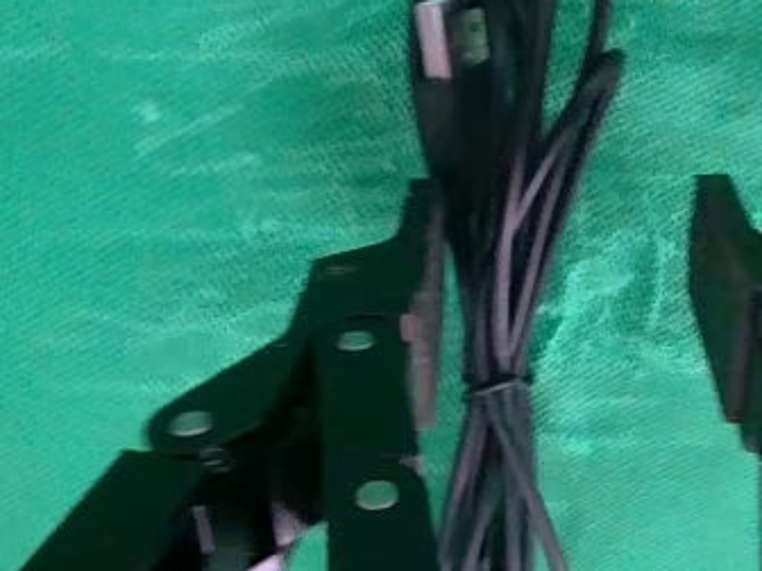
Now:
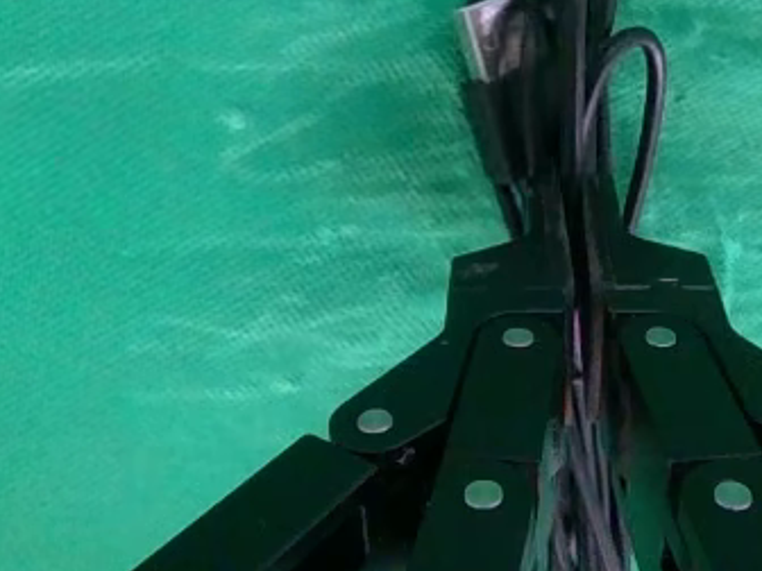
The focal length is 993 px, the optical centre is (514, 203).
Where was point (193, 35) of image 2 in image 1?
[105, 22]
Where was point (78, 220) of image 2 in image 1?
out of view
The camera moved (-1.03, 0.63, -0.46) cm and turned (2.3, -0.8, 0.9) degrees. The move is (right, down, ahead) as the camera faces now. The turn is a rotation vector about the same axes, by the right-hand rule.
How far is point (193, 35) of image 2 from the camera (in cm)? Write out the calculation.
Same point in image 1: (105, 22)
Lens distortion: small
Corrected for the turn = (105, 22) rotated by (-2.3, 0.8, -0.9) degrees = (121, 70)
Shift in x = 121 - 193 = -72 px
Pixels from centre = 121 - 514 = -393 px
Depth = (focal length × move right - pixels from centre × move ahead) / shift = (993 × (-1.03) - (-393) × (-0.46)) / (-72) = (-1022.79 - 180.78) / (-72) = -1203.57 / (-72) = 16.7 cm
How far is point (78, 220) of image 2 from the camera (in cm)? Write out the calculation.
Same point in image 1: out of view, so can't triangulate
Estimated depth ≈ 17.0 cm
